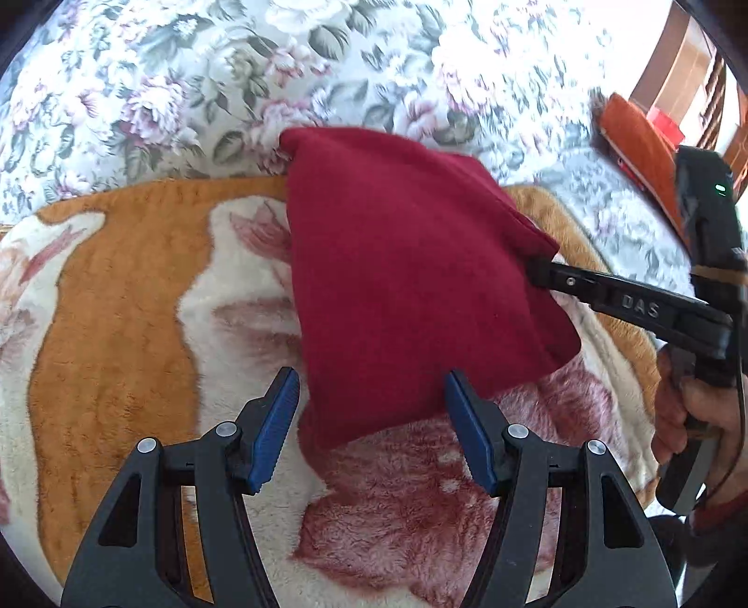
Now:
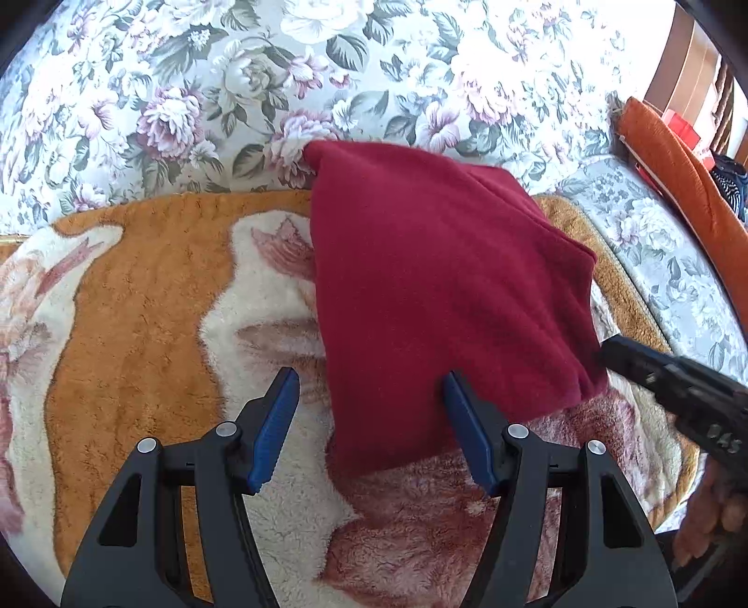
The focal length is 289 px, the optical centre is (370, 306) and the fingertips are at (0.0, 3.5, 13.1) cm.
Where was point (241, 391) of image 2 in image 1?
[216, 368]
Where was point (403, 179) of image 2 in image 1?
[379, 167]
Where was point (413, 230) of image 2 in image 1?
[389, 217]
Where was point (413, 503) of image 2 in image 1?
[386, 480]
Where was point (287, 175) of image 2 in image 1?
[266, 161]
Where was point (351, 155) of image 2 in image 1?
[328, 143]
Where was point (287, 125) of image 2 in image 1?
[267, 112]
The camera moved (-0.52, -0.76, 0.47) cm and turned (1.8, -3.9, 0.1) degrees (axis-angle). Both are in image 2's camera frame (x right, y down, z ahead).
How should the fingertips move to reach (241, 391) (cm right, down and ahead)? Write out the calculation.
In image 1: (216, 368)
Lens distortion: too large to triangulate
Depth by eye ≈ 14.3 cm
Right of the camera ≈ -7.1 cm
Down from the camera ≈ 4.7 cm
From the fingertips = (right, down, depth) - fingertips = (-7.1, 4.7, 14.3) - (0.0, 3.5, 13.1) = (-7.1, 1.2, 1.2) cm
Between the fingers? no
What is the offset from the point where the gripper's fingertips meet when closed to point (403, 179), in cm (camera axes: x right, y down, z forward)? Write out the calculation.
In image 1: (379, 167)
Lens distortion: small
Corrected for the turn = (379, 167) rotated by (-1.8, 3.9, -0.1) degrees = (398, 177)
Shift in x = 398 - 403 = -5 px, too small to triangulate
Depth by eye ≈ 17.8 cm
Right of the camera ≈ 2.2 cm
Down from the camera ≈ -8.4 cm
From the fingertips = (right, down, depth) - fingertips = (2.2, -8.4, 17.8) - (0.0, 3.5, 13.1) = (2.2, -11.9, 4.7) cm
Between the fingers? no
